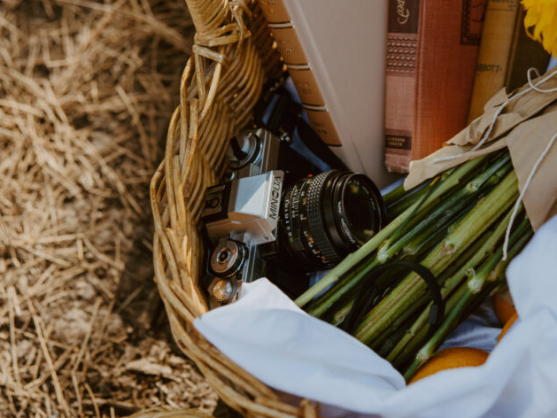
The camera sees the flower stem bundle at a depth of 20.6 inches.
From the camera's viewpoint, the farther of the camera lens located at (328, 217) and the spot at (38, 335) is the spot at (38, 335).
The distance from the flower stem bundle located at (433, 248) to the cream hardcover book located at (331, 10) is 6.9 inches.
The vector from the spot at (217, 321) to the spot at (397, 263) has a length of 4.5 inches.
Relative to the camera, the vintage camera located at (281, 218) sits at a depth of 21.3 inches.
